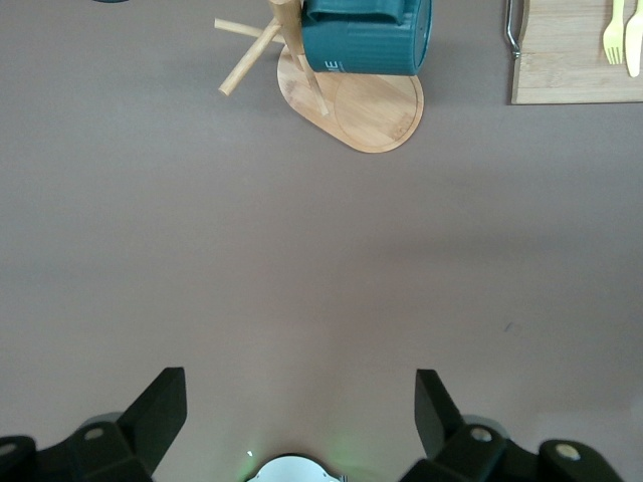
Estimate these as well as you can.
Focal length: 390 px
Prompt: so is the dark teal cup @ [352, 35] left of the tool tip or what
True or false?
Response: false

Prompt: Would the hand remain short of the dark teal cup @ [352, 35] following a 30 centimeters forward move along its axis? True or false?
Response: false

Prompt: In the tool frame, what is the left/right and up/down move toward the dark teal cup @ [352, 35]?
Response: right 3.3 centimeters, then up 22.0 centimeters

